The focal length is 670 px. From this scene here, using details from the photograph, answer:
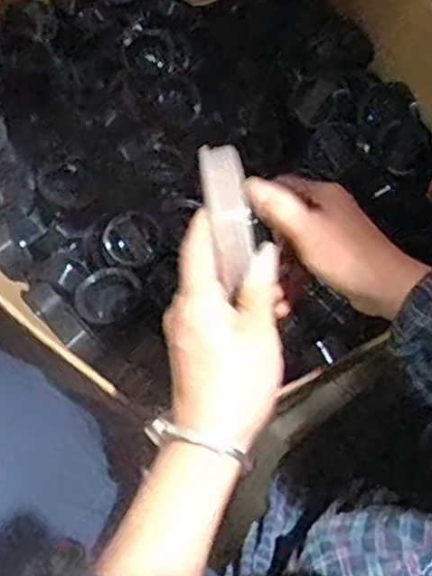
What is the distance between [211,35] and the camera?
2.773ft

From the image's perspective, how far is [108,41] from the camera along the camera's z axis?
2.813 ft

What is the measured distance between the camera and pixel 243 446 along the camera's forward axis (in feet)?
1.27

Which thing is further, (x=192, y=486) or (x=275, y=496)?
(x=275, y=496)

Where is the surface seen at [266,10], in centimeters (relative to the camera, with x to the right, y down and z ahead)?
(6.3, -35.1, 81.5)

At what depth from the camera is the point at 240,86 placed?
0.83m

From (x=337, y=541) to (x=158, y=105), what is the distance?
1.877 ft

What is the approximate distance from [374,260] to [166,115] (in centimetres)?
49.1

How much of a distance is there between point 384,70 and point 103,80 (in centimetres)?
36.1

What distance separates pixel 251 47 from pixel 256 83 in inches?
2.03

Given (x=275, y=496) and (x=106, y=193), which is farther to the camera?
(x=106, y=193)

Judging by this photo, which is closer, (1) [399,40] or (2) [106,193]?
(1) [399,40]

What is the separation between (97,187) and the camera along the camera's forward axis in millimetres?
809

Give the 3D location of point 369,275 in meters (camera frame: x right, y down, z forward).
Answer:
(0.100, -0.009, 0.440)

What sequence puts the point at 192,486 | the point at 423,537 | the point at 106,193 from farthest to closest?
1. the point at 106,193
2. the point at 423,537
3. the point at 192,486

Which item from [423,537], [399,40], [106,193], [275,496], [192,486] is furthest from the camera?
[106,193]

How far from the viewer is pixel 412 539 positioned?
0.49 m

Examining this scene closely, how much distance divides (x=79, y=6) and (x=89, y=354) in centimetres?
48.3

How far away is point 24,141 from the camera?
2.754 ft

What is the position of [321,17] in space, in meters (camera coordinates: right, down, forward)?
(0.133, -0.341, 0.813)

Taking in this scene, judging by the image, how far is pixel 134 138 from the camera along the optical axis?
0.85m

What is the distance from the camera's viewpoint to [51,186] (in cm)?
79.0

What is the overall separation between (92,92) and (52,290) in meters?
0.29
